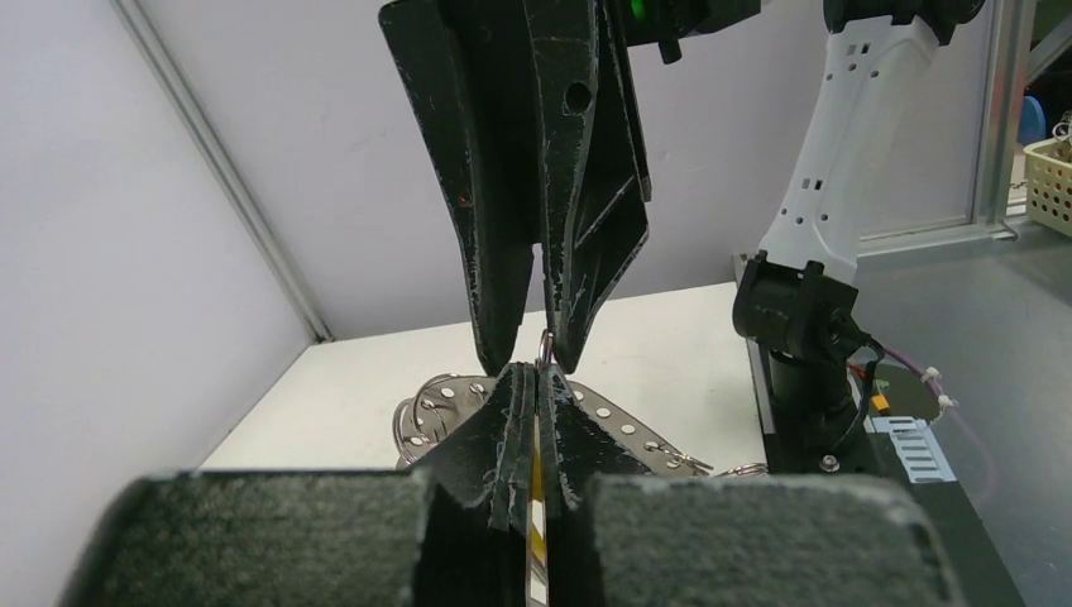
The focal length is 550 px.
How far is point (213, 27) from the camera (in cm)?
73.9
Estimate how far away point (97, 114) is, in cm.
67.0
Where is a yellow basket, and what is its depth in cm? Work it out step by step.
Position in the image: (1047, 173)
Edges: (1048, 139), (1048, 226)
Apparent size = 226 - 139 = 87 px
Actual size ≈ 9.8 cm
Distance from the camera = focal length × actual size / apparent size = 550 × 9.8 / 87 = 62.0 cm
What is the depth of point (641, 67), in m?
0.666
